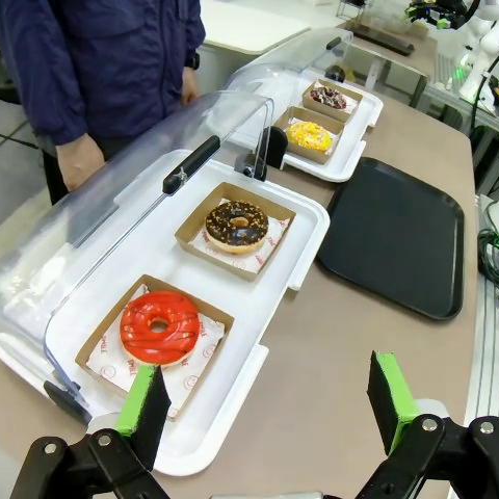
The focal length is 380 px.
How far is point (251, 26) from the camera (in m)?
1.230
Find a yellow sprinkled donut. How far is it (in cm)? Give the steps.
Position in the image: (307, 134)
Edge pixels: (288, 128), (331, 142)
Apparent size = sqrt((331 - 288)^2 + (142 - 128)^2) = 45 px
Real size ≈ 9.0 cm
Depth = focal length * real size / apparent size = 380 * 9.0 / 45 = 76.0 cm
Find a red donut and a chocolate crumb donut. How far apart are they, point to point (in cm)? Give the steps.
Red donut: at (168, 311), depth ≈ 43.0 cm
Chocolate crumb donut: at (236, 226), depth ≈ 54.3 cm
Offset across the image ≈ 13.2 cm
Depth offset = 54.3 - 43.0 = 11.3 cm
Distance = sqrt(offset across the image^2 + depth offset^2) = sqrt(13.2^2 + 11.3^2) = 17.4 cm
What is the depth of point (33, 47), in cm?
45.3
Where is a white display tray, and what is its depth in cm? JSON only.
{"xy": [148, 250], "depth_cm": 52.4}
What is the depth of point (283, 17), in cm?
140.8
